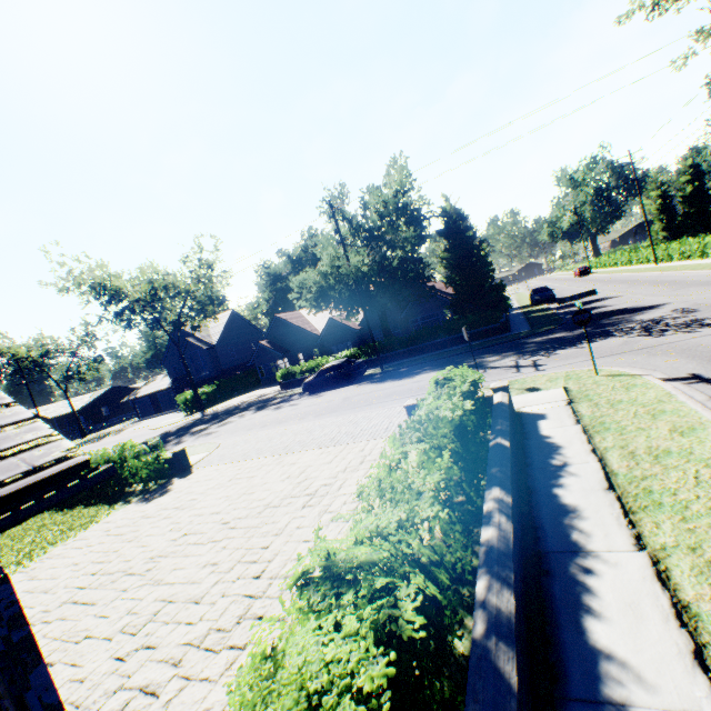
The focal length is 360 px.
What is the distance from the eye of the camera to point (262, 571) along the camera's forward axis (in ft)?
20.8

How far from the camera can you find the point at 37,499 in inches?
114

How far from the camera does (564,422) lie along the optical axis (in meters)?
8.11

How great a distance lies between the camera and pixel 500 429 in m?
7.00

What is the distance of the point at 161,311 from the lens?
245ft

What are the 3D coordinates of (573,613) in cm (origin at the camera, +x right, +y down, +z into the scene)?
(228, 270, 372)

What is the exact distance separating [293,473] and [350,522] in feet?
13.3

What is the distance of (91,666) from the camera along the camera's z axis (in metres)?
5.35

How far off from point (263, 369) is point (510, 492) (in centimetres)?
4075

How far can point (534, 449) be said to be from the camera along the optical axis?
7.35m

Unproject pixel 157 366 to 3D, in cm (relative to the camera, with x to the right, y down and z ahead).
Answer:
(-4278, 228, 7669)

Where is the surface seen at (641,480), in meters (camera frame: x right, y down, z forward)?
(4.34, 1.90, 5.39)

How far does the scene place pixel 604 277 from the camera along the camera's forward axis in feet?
143

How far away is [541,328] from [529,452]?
53.8ft

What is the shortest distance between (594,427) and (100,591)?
35.8ft

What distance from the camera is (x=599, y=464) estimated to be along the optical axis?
20.1 ft

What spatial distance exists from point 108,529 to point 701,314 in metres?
22.2

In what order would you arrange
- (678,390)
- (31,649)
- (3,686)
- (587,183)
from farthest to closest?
(587,183)
(678,390)
(3,686)
(31,649)

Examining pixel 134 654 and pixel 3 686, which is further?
pixel 134 654

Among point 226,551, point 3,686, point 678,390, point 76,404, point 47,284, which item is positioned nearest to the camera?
point 3,686

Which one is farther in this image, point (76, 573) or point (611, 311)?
point (611, 311)

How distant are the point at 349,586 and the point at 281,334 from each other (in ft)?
135

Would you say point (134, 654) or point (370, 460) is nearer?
point (134, 654)
